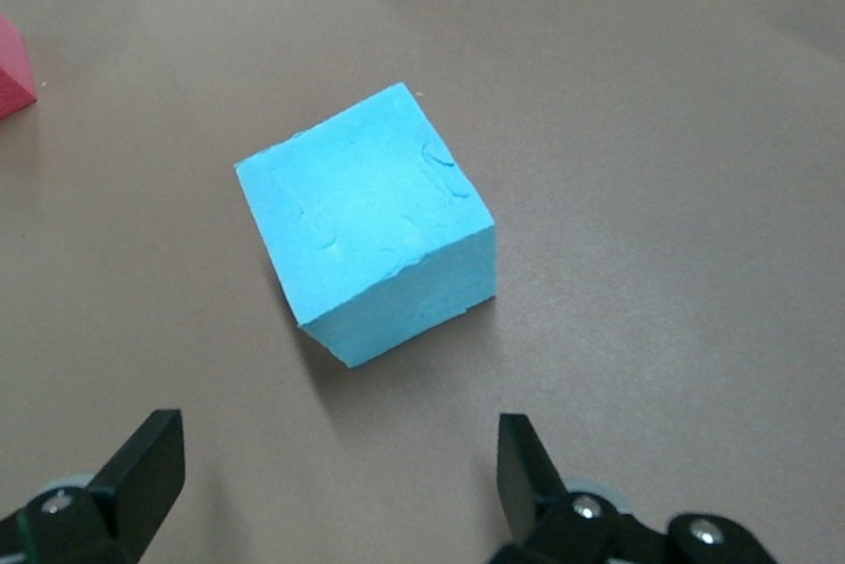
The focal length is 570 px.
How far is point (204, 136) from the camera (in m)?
0.264
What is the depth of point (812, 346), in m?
0.180
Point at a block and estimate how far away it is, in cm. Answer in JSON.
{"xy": [376, 230], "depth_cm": 16.0}
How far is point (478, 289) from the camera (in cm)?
19.2
